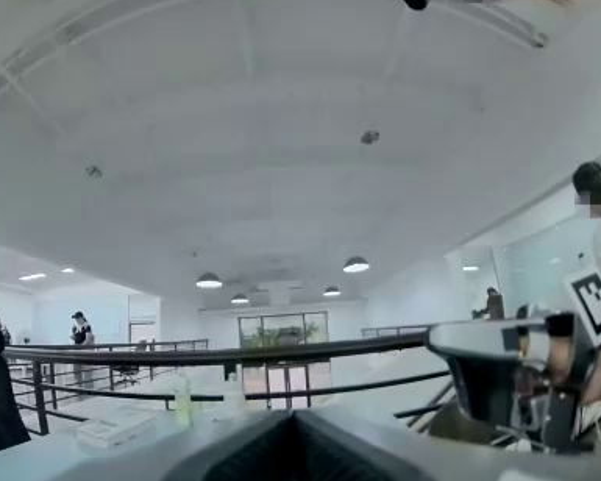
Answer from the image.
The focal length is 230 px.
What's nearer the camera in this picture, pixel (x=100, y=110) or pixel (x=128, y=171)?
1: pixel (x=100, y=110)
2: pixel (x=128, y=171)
1

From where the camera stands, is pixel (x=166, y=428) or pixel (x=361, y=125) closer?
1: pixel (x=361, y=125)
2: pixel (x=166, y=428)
2

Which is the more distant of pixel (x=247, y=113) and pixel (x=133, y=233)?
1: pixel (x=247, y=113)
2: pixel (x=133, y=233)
2

